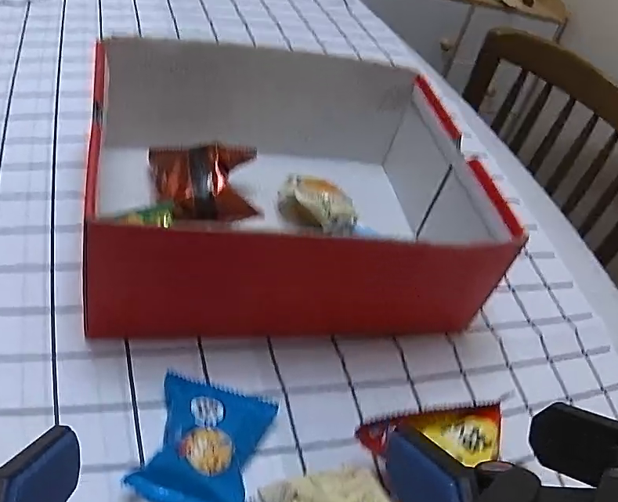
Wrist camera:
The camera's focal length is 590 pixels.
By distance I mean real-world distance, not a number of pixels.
The spot at pixel 381,319 lies at a distance from the spot at pixel 588,368 of about 21 cm.
Seen from the camera, the spot at pixel 588,368 lies at a depth of 47 cm.
Looking through the camera, the spot at pixel 117,303 is about 33 cm away.
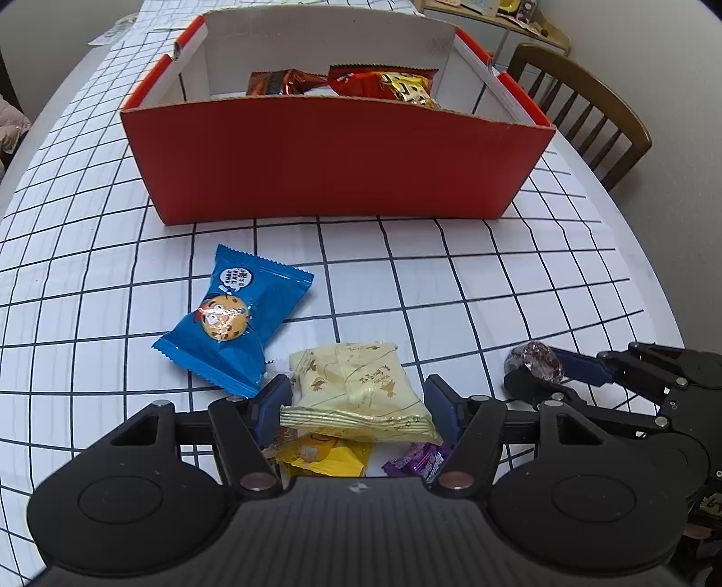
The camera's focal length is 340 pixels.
The spot at pixel 323,119 lies at a distance from the spot at pixel 113,79 of about 46 cm.
Seen from the camera, the spot at pixel 364,322 lies at a depth of 22 cm.
Looking through the camera, the spot at pixel 323,119 is about 16 cm away.
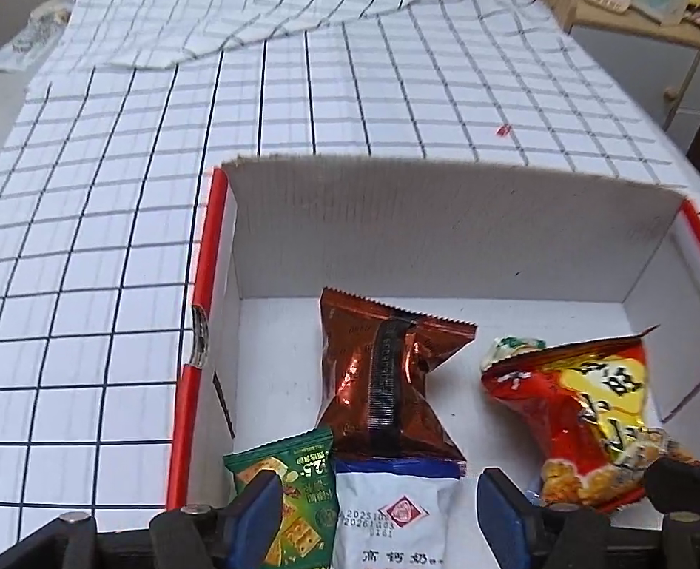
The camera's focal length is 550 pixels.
The spot at pixel 380,203 lies at a distance from the spot at pixel 676,132 of about 88 cm.
Seen from the camera, the spot at pixel 429,399 lies at a depth of 32 cm.
Looking through the camera, the spot at pixel 519,33 is about 67 cm away.
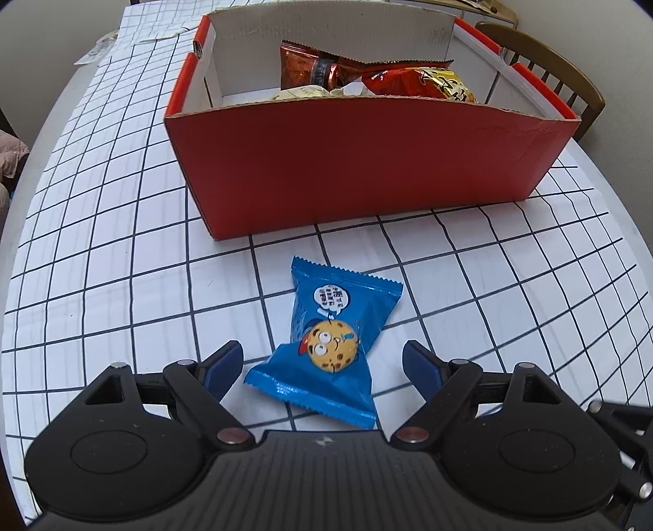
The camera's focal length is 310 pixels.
The spot at pixel 324,320 lies at a distance from the spot at pixel 578,281 of about 24 cm.
Seen from the camera, the spot at pixel 520,334 lies at a depth of 19 cm.
Looking through the camera, the spot at pixel 76,322 is about 17 cm away.
